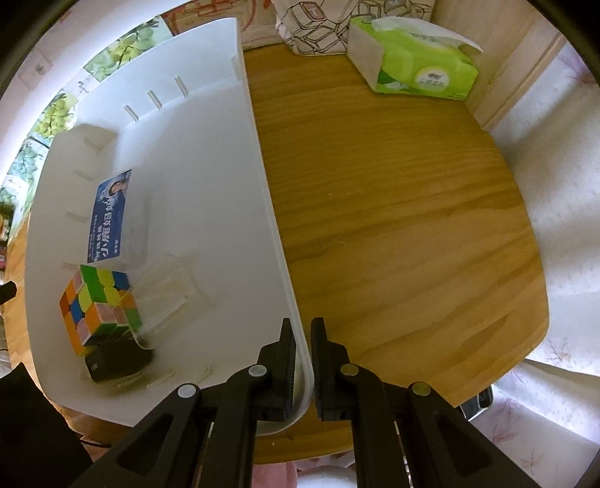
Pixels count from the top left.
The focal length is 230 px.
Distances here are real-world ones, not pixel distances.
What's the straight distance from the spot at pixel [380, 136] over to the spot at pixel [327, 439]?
10.5 inches
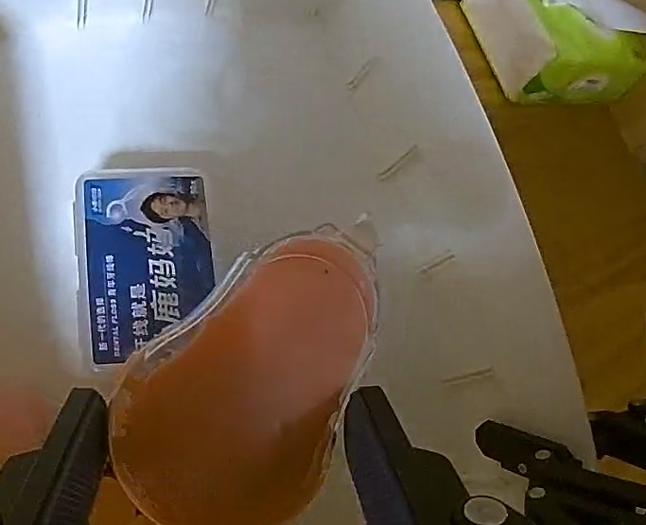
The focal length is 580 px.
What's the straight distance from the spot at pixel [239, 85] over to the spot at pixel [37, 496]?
10.8 inches
